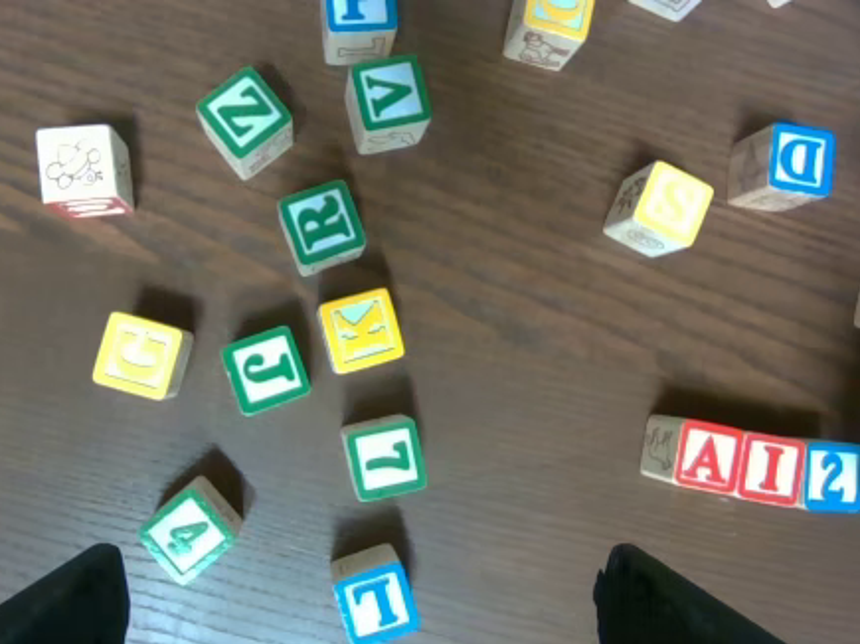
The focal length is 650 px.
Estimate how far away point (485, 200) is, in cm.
30.5
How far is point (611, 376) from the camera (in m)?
0.309
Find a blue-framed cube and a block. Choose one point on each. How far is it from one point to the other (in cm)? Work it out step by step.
Blue-framed cube: pixel (835, 483), depth: about 28.5 cm
Block: pixel (246, 119), depth: about 26.6 cm
Offset across the image: about 30.4 cm
Depth offset = 28.5 - 26.6 = 1.9 cm
Straight-line distance = sqrt(offset across the image^2 + depth offset^2) = sqrt(30.4^2 + 1.9^2) = 30.5 cm
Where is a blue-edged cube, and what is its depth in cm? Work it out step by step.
Location: (368, 573)
Opposite edges: (338, 608), (408, 585)
Span in the image = sqrt((408 - 338)^2 + (608 - 585)^2) = 74 px
Real span: about 3.0 cm
Depth = focal length * real span / span in the image = 650 * 3.0 / 74 = 26.4 cm
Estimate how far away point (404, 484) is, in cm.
26.9
